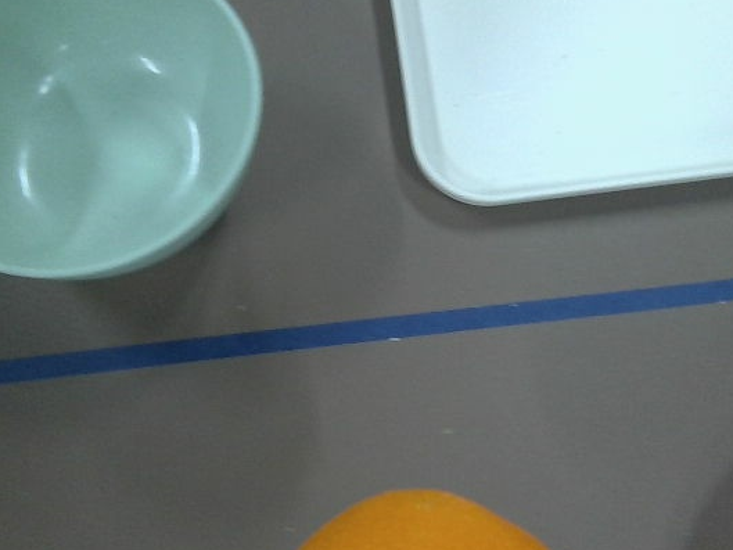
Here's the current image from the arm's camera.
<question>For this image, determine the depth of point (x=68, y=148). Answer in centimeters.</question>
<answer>Approximately 27.4 centimeters.</answer>
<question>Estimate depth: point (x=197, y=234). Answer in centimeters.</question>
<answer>About 22.7 centimeters from the camera.</answer>
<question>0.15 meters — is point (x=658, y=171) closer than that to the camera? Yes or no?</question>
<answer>No.</answer>
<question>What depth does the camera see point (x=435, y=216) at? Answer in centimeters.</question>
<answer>It's roughly 28.8 centimeters from the lens.</answer>
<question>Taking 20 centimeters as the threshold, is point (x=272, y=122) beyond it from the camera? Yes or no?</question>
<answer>Yes.</answer>
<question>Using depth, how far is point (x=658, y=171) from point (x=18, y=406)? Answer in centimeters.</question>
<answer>Somewhere around 29.3 centimeters.</answer>
